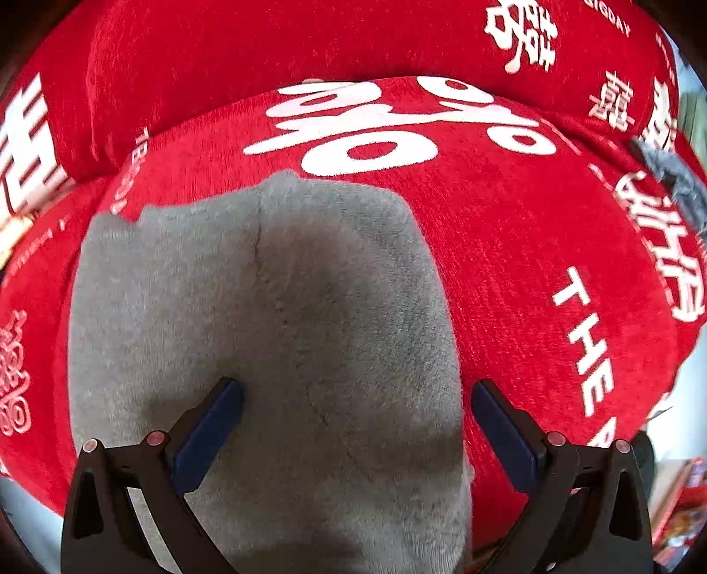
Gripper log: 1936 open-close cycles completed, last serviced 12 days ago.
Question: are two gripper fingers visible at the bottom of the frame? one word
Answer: Yes

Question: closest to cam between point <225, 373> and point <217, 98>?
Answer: point <225, 373>

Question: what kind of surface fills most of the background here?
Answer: Red plush fabric

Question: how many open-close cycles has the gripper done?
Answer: The gripper has completed 1936 open-close cycles.

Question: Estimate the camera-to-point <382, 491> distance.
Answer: 8.2 cm

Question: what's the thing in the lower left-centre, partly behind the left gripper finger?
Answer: It's a piece of soft grey fabric that looks folded.

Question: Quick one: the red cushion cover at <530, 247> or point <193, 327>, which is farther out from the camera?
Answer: the red cushion cover at <530, 247>

